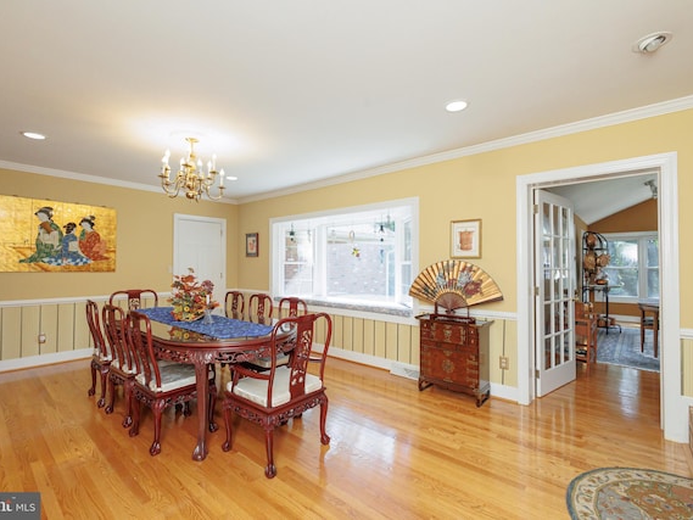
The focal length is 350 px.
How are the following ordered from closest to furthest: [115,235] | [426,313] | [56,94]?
[56,94], [426,313], [115,235]

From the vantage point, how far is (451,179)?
3633 millimetres

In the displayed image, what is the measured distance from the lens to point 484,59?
1.98 m

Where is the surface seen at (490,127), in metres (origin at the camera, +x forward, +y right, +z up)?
(2.95, 1.20, 1.11)

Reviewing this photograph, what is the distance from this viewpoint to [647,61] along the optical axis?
1995 millimetres

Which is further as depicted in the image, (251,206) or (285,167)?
(251,206)

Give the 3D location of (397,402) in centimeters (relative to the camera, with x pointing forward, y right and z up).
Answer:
(320, 46, -130)

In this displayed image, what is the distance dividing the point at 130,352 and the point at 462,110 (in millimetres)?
3015

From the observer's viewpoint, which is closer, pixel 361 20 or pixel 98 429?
pixel 361 20

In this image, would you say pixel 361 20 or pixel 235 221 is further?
pixel 235 221

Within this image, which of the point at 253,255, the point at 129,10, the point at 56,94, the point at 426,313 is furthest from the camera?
the point at 253,255

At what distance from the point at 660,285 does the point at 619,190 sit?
3.75m

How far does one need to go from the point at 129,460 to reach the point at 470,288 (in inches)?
118

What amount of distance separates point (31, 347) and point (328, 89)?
461 cm

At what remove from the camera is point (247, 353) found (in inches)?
90.9

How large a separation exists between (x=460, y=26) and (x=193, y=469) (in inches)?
113

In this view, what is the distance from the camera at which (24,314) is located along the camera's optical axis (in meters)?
4.13

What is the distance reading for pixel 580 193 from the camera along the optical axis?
493cm

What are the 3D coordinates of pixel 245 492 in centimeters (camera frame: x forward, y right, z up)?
(193, -56, -128)

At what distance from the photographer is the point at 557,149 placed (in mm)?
2990

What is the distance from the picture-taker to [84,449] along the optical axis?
92.2 inches

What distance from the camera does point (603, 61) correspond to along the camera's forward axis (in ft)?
6.55

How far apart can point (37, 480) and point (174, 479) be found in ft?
2.54
